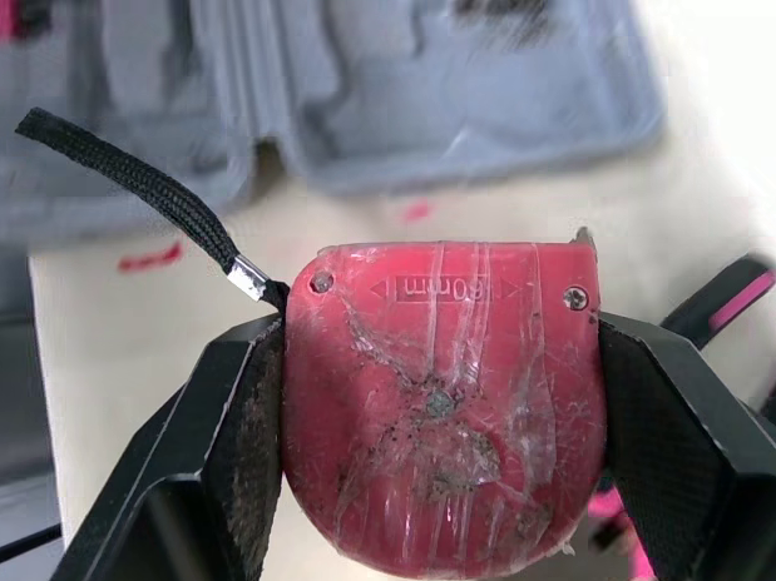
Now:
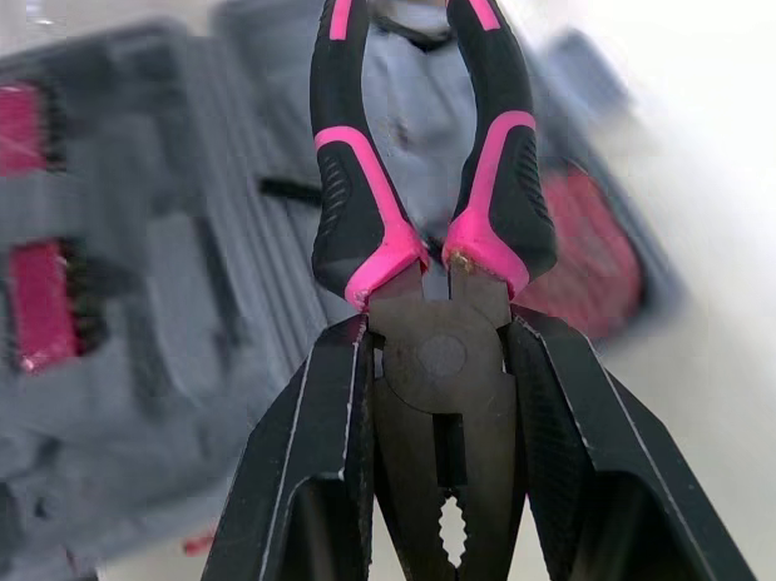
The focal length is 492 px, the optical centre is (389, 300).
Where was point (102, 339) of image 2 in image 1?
[44, 30]
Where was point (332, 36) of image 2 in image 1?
out of view
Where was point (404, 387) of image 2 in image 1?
moved
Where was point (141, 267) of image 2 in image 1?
out of view
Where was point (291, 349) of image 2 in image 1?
[240, 78]
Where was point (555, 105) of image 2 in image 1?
out of view
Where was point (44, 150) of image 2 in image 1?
out of view
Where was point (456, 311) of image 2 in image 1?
moved
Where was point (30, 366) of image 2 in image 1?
out of view
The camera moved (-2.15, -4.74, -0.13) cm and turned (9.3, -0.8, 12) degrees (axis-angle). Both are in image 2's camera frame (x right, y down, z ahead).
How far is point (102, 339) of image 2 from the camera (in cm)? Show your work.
Same point in image 1: (44, 30)
Lens distortion: small
With the camera's turn undone = (44, 30) rotated by (-9.3, 0.8, -12) degrees = (37, 197)
Parallax in y = 197 - 339 = -142 px
Pixels from centre = 197 - 300 = -103 px
Depth = (focal length * move down - pixels from centre * move ahead) / parallax = (492 * (-4.74) - (-103) * (-0.13)) / (-142) = (-2332.08 - 13.39) / (-142) = -2345.47 / (-142) = 16.5 cm
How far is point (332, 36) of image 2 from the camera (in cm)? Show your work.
Same point in image 1: out of view, so can't triangulate
Estimated depth ≈ 10.9 cm
